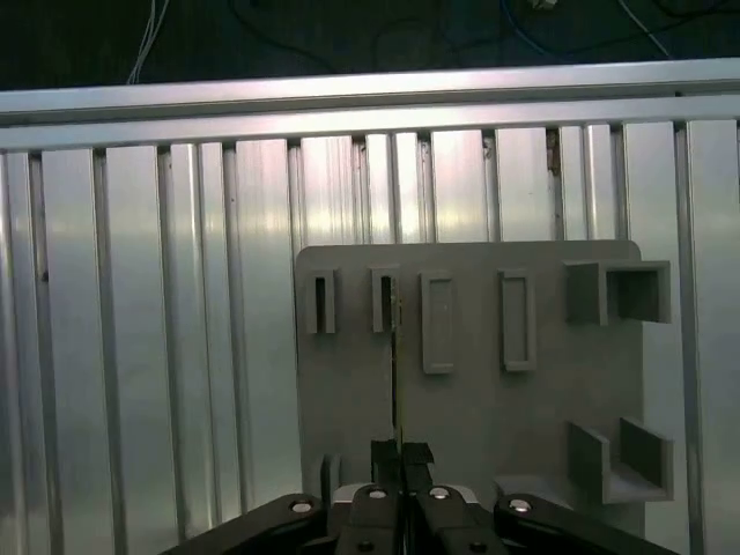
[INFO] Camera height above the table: 0.28 meters
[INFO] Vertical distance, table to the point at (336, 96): 0.00 meters
